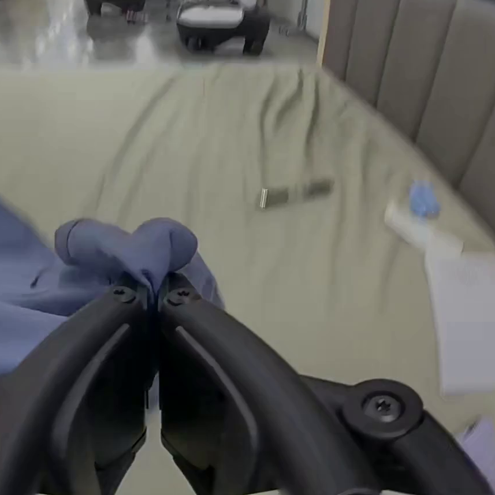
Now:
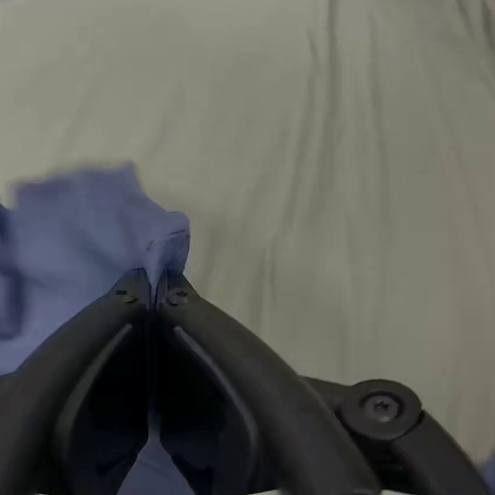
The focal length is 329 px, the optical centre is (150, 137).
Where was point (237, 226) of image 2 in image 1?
[43, 223]
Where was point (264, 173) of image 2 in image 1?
[64, 201]
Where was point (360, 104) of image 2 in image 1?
[135, 167]
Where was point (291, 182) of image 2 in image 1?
[77, 205]
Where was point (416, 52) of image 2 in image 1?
[197, 134]
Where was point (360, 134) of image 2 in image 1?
[127, 183]
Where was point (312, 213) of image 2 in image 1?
[83, 219]
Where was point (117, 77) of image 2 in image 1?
[2, 148]
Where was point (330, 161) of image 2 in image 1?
[102, 196]
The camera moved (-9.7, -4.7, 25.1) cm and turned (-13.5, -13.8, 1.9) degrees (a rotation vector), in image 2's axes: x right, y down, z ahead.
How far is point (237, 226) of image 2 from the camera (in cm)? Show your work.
Same point in image 1: (43, 223)
Lens distortion: too large to triangulate
Depth by eye ≈ 22.2 cm
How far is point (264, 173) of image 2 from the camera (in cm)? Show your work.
Same point in image 1: (64, 201)
Lens distortion: too large to triangulate
Depth by eye ≈ 24.8 cm
